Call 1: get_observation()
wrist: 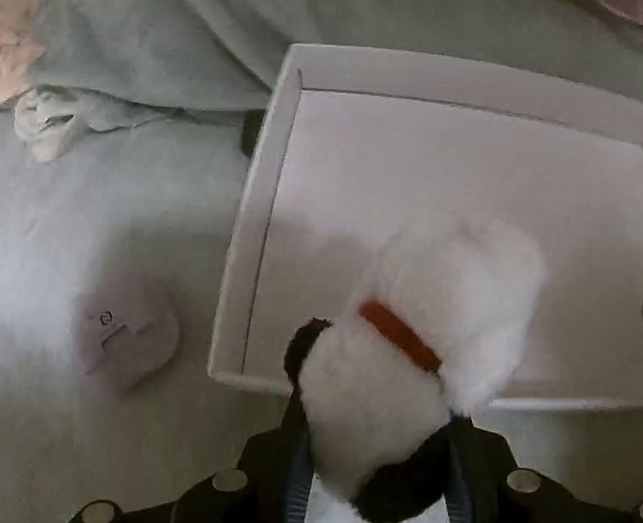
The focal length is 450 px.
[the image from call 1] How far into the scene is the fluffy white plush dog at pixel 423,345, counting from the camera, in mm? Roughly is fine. 103
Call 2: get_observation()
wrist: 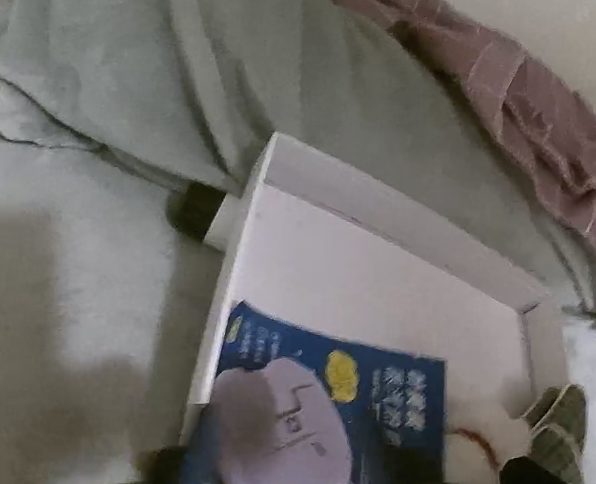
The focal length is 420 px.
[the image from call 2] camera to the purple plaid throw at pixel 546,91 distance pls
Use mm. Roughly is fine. 741
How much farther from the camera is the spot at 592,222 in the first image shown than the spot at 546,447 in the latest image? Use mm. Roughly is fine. 33
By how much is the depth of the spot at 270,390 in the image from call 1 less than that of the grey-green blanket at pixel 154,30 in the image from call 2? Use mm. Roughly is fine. 27
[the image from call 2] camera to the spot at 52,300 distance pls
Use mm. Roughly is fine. 174
